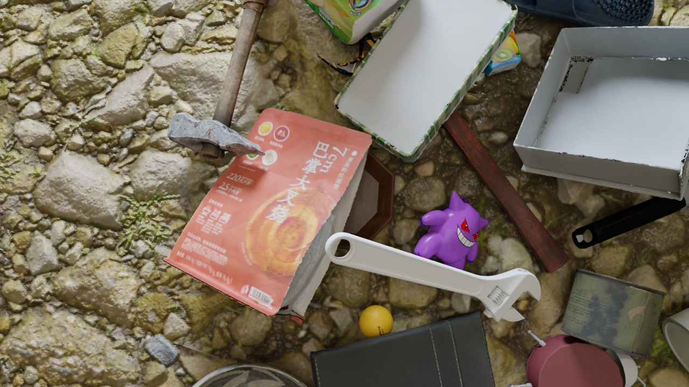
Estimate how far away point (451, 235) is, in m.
0.547
